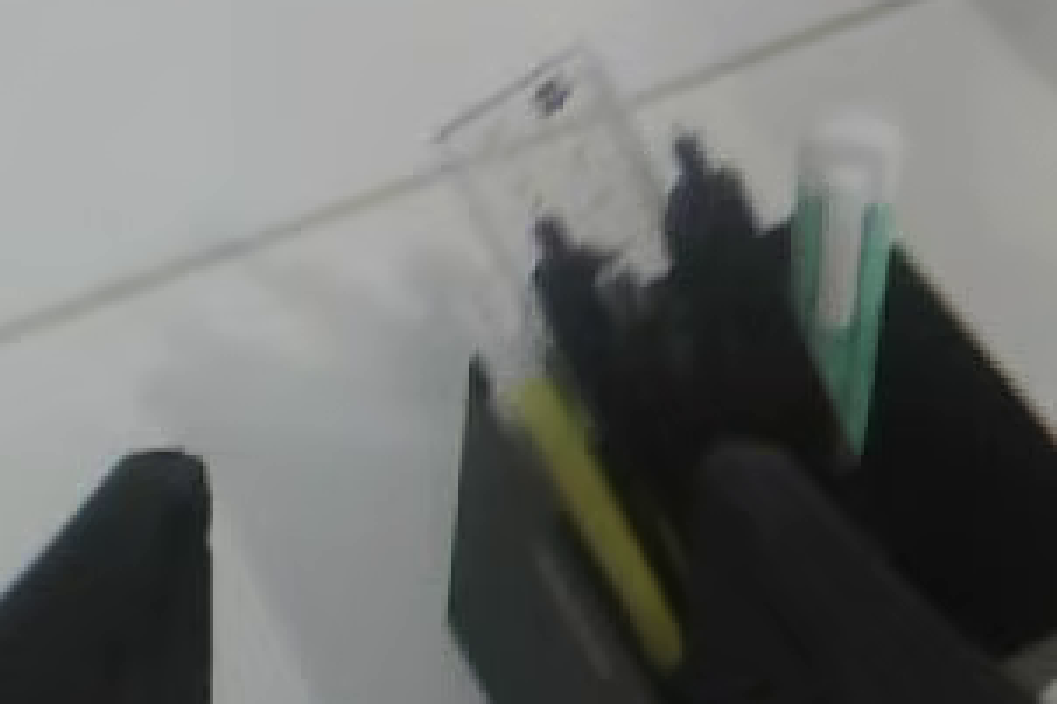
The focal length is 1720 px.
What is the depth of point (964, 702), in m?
0.085
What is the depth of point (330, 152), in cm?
40.9
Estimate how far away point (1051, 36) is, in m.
0.438
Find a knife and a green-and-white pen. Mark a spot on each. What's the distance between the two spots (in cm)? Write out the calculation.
Knife: pixel (582, 509), depth ≈ 25.2 cm
Green-and-white pen: pixel (838, 253), depth ≈ 26.6 cm
Gap in the image plane ≈ 5.5 cm
Depth gap = 26.6 − 25.2 = 1.4 cm
Straight-line distance = √(gap in the image plane² + depth gap²) = √(5.5² + 1.4²) = 5.7 cm
